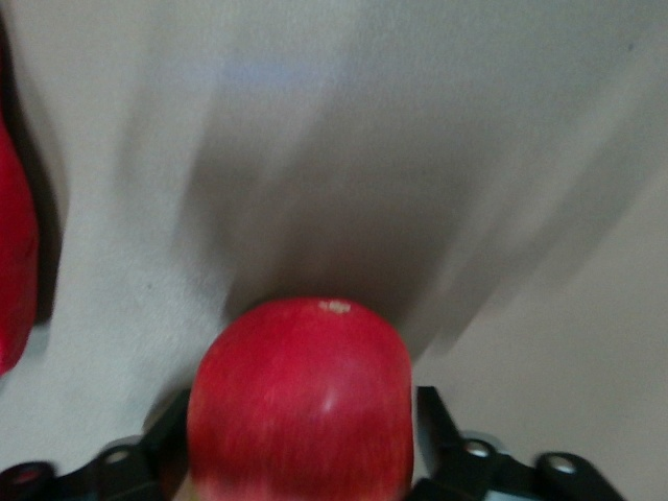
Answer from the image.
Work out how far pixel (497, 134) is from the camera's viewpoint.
Around 5.0 inches.
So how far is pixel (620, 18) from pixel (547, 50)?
Around 0.8 inches.
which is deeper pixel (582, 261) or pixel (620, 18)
Pixel (582, 261).
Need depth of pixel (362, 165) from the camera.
Around 5.2 inches.
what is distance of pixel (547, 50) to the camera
Around 4.6 inches.
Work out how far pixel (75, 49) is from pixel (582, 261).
Around 7.1 inches.
